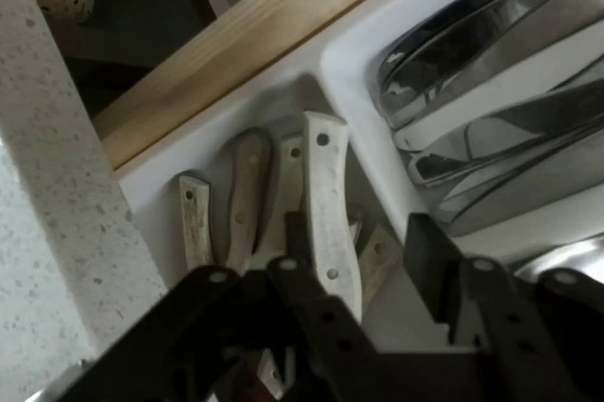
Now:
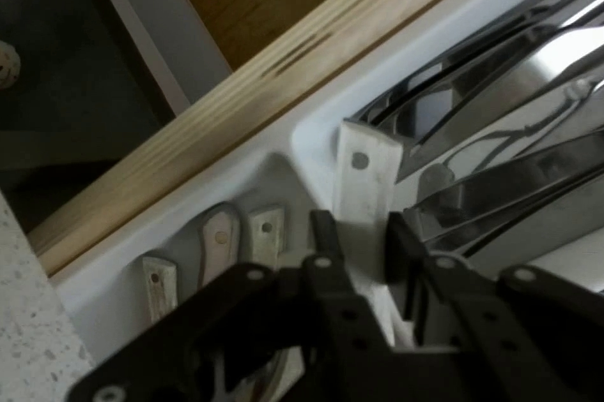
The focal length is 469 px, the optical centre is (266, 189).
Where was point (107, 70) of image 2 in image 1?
[172, 11]
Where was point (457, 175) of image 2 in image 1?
[490, 107]
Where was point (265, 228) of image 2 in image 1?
[294, 153]
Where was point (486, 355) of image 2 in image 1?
on the gripper
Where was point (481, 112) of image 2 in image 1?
[523, 44]
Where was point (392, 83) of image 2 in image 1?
[437, 11]
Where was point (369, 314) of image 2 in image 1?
on the gripper
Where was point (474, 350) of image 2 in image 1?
on the gripper
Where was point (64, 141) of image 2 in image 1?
[122, 47]
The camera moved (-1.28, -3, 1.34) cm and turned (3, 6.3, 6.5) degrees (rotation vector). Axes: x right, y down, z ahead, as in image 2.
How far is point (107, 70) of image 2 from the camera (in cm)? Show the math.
Same point in image 1: (172, 11)
Lens distortion: small
With the camera's turn undone = (172, 11) rotated by (-3, -6.3, -6.5) degrees = (101, 48)
Parallax in y = 48 - 70 = -22 px
Pixels from centre = 48 - 189 = -141 px
Depth = (focal length × move down - pixels from centre × move ahead) / parallax = (469 × (-3) - (-141) × 1.34) / (-22) = (-1407 - (-188.94)) / (-22) = -1218.06 / (-22) = 55.4 cm
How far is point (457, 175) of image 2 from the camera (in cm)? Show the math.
Same point in image 1: (490, 107)
Lens distortion: small
With the camera's turn undone = (490, 107) rotated by (-3, -6.3, -6.5) degrees = (419, 114)
Parallax in y = 114 - 175 = -61 px
Pixels from centre = 114 - 189 = -75 px
Depth = (focal length × move down - pixels from centre × move ahead) / parallax = (469 × (-3) - (-75) × 1.34) / (-61) = (-1407 - (-100.5)) / (-61) = -1306.5 / (-61) = 21.4 cm
